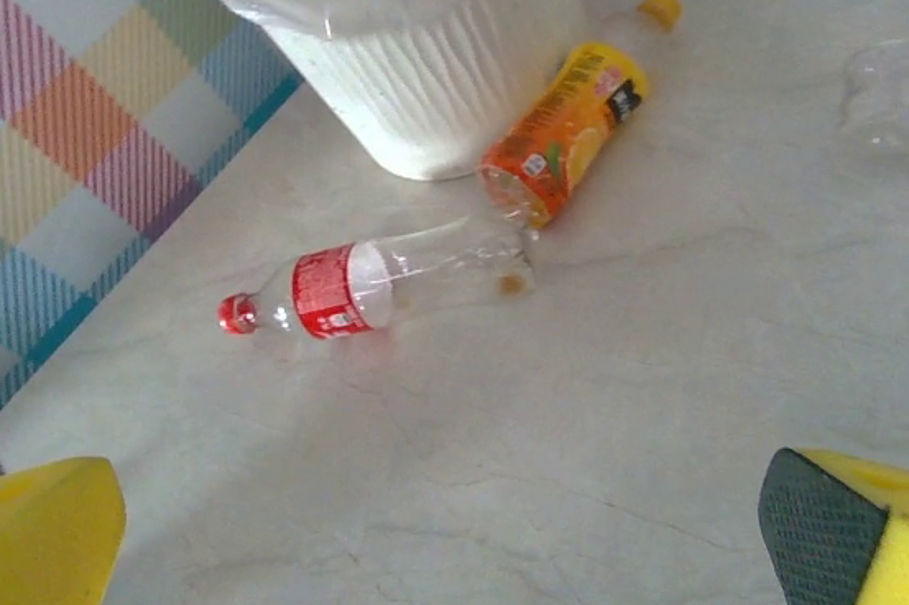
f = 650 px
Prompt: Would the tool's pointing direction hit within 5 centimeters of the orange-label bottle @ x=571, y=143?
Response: no

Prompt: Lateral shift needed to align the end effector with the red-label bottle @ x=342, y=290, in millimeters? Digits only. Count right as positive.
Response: -61

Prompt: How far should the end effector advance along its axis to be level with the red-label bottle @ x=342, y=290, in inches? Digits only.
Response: 12

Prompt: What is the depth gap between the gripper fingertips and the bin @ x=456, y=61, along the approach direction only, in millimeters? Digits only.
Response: 374

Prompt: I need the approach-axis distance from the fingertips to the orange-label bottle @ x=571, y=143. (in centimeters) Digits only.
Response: 34

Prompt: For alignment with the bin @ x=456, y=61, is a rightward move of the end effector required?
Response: yes

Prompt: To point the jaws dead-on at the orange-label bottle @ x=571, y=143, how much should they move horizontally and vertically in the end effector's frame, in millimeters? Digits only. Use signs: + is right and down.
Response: (89, 56)

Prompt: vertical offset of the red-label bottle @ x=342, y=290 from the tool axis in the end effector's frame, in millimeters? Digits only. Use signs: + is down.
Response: 141

